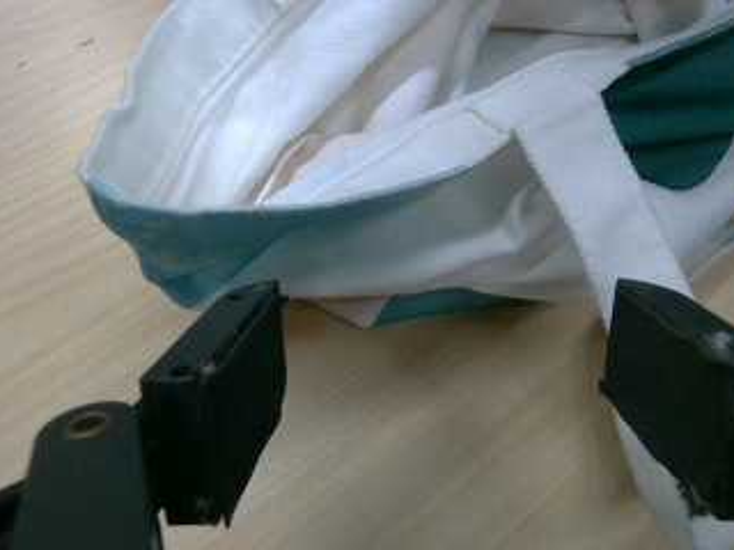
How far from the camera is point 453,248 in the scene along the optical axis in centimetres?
13.5

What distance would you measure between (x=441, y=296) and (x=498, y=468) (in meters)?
0.061

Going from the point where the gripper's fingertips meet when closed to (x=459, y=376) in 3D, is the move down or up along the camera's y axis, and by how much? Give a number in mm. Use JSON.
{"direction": "down", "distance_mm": 29}

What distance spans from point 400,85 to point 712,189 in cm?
10.7

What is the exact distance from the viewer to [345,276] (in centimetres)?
14.2

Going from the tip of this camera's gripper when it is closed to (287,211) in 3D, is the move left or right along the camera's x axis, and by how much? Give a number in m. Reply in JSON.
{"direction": "left", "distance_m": 0.037}

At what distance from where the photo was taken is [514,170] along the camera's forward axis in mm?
122

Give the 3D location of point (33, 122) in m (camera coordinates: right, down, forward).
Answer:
(-0.158, -0.073, 0.250)

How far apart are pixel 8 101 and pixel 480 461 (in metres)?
0.276

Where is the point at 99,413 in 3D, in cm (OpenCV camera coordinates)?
(-3.6, 1.9, 6.9)

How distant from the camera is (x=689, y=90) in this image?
131 mm

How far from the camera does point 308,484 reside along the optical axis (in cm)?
16.1

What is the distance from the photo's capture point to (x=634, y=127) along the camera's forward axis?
0.135 m

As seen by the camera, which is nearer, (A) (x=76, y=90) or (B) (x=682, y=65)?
(B) (x=682, y=65)

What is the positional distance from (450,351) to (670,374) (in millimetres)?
110

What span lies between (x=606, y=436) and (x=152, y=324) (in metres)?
0.168

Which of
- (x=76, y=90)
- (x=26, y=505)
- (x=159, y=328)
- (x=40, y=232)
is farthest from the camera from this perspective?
(x=76, y=90)

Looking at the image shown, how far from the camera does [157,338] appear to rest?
0.190 m

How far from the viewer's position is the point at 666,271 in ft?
0.363

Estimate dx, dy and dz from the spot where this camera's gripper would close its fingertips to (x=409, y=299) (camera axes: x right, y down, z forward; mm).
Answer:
(-4, 1, 67)

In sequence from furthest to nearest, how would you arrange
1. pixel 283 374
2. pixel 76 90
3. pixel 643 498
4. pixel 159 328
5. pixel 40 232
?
pixel 76 90
pixel 40 232
pixel 159 328
pixel 643 498
pixel 283 374

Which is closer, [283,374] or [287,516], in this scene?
[283,374]

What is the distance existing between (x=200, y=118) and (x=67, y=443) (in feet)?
0.378

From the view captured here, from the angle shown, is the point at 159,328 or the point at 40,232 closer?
the point at 159,328

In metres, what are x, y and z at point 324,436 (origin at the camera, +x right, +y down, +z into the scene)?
(-0.014, 0.054, 0.168)

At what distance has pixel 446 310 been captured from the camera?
0.603ft

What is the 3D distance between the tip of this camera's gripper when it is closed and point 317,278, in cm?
4.6
